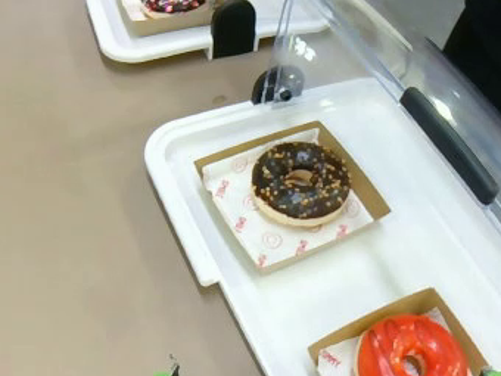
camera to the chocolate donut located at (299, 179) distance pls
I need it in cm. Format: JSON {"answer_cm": 49}
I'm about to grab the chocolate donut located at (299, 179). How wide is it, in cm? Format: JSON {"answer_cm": 9}
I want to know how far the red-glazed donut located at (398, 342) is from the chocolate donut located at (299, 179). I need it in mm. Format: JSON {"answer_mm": 179}
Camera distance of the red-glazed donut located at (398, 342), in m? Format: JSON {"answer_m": 0.41}
